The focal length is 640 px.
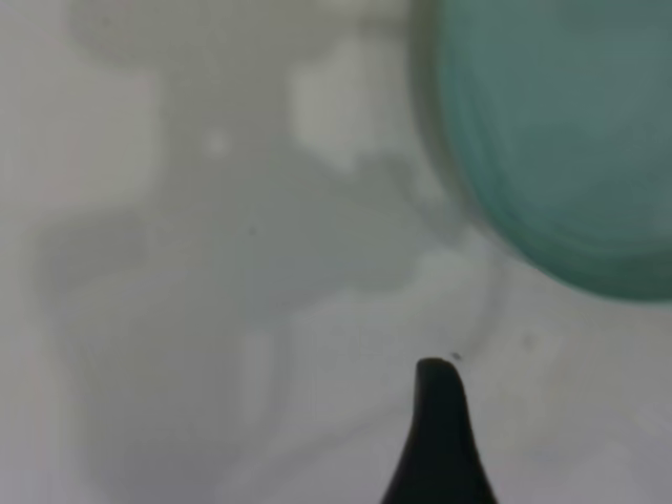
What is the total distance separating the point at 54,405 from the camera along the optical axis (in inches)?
10.78

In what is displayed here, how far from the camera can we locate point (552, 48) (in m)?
0.271

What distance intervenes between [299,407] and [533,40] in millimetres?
189

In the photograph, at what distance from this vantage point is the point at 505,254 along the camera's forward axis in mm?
292

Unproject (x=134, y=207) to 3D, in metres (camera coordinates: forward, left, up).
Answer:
(0.259, 0.083, 0.021)

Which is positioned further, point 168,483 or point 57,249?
point 168,483

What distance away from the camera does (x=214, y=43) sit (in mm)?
250

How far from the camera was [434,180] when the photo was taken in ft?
0.911

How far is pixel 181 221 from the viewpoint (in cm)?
26.4

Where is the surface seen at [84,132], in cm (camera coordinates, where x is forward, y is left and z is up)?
(24.9, 9.9, 4.9)

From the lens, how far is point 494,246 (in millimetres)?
290

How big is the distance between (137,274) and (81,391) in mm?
56

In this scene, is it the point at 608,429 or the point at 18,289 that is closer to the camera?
the point at 18,289

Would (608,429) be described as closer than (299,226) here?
No

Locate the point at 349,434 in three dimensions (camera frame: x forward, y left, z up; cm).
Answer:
(30.2, -0.3, -8.2)

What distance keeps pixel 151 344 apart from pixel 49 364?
1.62 inches

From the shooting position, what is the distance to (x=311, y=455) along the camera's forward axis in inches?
11.86

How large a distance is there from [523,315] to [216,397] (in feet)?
0.477

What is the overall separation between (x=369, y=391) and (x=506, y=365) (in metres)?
0.067

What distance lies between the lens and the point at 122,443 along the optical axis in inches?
11.16

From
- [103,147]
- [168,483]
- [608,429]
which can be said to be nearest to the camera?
[103,147]

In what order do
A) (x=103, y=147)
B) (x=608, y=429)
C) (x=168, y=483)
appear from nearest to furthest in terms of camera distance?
1. (x=103, y=147)
2. (x=168, y=483)
3. (x=608, y=429)

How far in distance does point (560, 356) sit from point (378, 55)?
165mm
